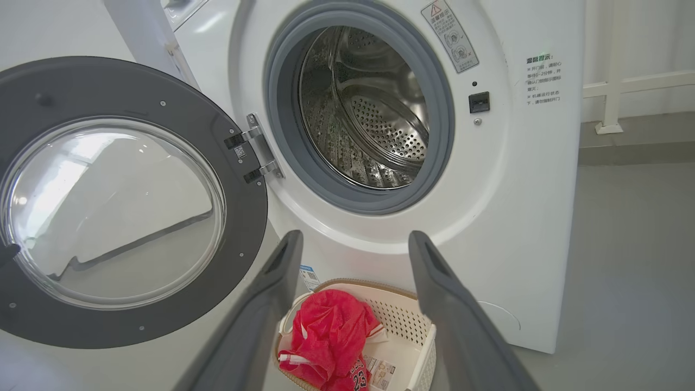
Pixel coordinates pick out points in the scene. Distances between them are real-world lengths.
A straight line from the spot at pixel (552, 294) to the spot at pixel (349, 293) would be 14 inches long.
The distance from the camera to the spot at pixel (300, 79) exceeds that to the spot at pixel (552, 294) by 5 inches.
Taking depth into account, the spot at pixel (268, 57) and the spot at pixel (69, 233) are 15 inches apart.
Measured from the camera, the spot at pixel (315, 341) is 19 inches away.
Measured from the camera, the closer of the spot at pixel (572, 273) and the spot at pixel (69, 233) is the spot at pixel (69, 233).
